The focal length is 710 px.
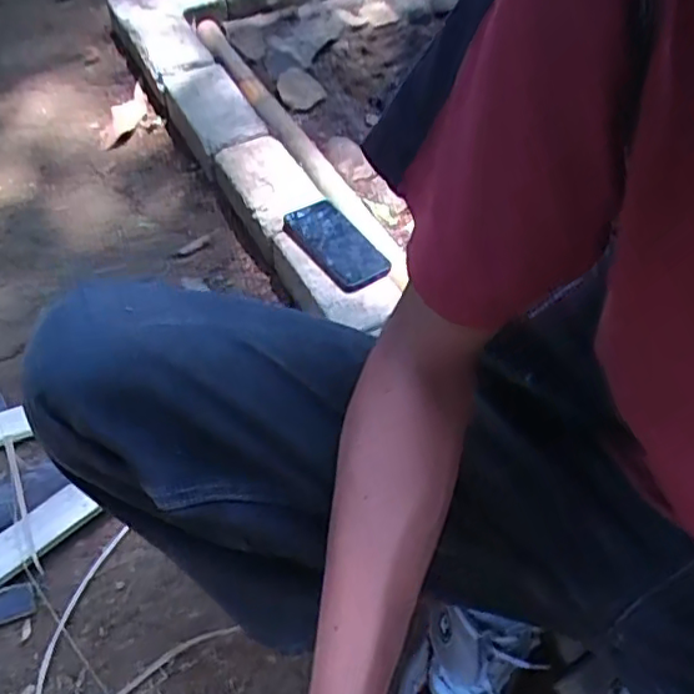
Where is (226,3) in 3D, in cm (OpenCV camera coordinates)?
(-25.4, -72.5, 149.7)

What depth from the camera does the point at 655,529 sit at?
44.9 cm

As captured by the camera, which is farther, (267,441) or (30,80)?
(30,80)

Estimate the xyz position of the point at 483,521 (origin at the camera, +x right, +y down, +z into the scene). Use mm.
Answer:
(95, 121, 495)

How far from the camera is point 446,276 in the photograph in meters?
0.34

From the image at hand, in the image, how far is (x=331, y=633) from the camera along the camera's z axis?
364 mm

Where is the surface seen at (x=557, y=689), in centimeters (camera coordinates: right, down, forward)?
(19.7, 32.0, 66.4)

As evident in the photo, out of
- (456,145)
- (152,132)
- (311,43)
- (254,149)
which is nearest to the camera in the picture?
(456,145)

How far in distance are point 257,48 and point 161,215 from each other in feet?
1.42

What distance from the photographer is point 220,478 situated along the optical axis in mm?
423

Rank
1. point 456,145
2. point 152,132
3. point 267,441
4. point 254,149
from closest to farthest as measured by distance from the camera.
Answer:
point 456,145
point 267,441
point 254,149
point 152,132

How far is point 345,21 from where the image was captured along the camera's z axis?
4.689 ft

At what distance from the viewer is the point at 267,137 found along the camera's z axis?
1153mm

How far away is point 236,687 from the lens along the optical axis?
68.3 centimetres

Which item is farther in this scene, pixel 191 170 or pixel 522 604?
pixel 191 170

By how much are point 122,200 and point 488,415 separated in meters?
0.82

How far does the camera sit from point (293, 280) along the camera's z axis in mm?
970

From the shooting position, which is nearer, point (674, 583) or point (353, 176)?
point (674, 583)

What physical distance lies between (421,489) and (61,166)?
0.99 meters

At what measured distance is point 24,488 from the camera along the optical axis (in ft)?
2.58

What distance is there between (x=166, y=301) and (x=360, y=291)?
0.52 meters

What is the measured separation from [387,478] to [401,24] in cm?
129.0

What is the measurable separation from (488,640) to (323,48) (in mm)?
1134
